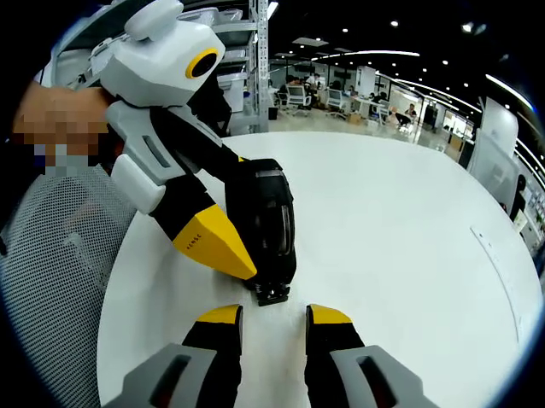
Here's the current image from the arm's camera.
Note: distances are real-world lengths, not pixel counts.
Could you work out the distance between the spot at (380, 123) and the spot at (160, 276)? Roughly 516.4 centimetres.
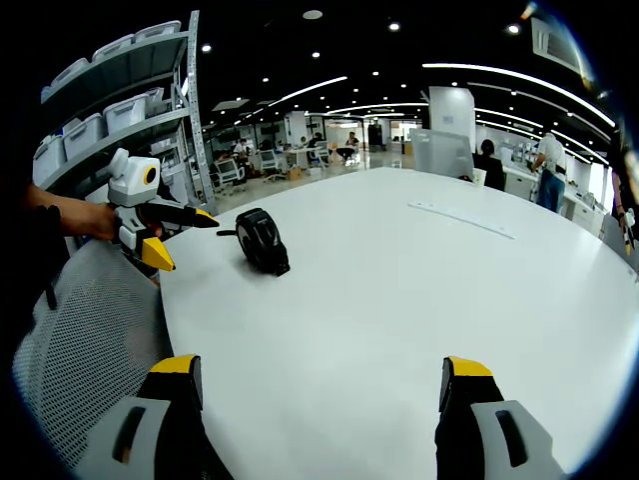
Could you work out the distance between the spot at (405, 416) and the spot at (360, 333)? Roughly 9.7 centimetres.
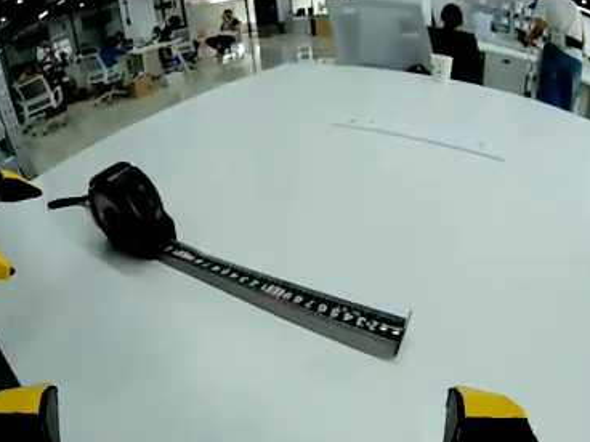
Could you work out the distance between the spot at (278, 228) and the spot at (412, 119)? Roughly 41.3 centimetres.
